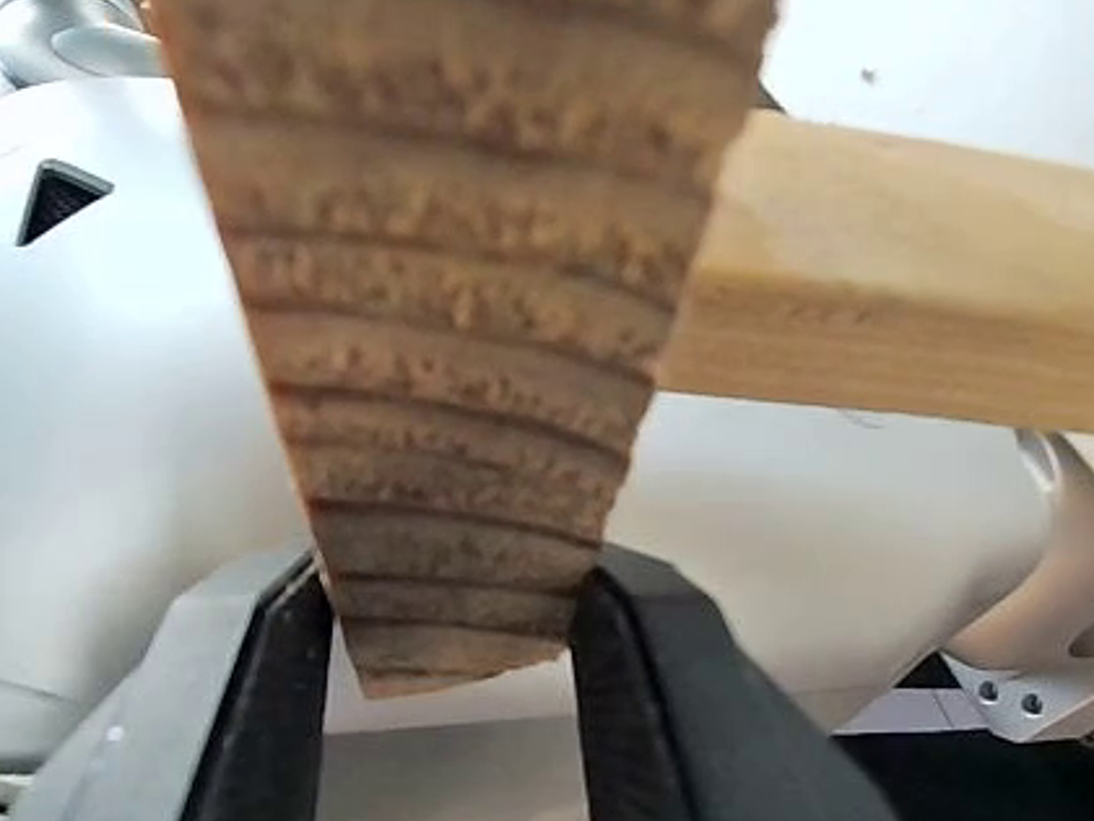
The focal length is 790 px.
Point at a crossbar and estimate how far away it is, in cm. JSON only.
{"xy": [962, 287], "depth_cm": 8.4}
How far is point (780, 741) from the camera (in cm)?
6.4
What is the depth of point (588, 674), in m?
0.085
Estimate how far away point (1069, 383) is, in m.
0.095
